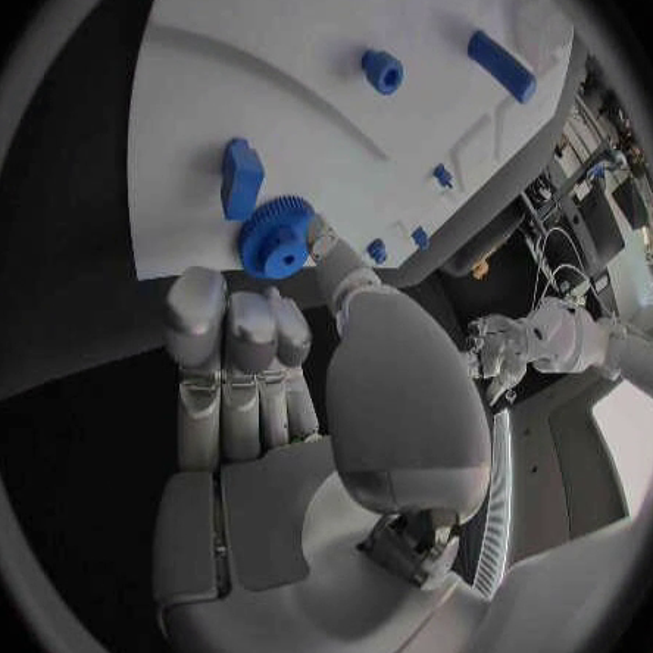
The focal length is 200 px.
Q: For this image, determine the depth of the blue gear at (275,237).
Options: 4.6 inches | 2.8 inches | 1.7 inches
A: 4.6 inches
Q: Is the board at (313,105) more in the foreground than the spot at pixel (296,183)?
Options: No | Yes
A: Yes
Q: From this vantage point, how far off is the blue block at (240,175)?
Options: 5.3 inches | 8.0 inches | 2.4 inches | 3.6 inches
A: 2.4 inches
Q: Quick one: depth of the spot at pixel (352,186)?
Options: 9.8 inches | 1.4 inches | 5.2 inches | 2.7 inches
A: 5.2 inches
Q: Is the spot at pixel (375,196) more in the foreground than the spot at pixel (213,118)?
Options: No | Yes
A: No
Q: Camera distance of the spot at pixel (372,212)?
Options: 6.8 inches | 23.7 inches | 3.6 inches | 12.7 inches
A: 6.8 inches
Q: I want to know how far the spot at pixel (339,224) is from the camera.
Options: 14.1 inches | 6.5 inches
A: 6.5 inches
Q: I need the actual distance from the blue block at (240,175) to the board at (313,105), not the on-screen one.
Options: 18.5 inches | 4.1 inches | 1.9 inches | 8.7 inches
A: 1.9 inches
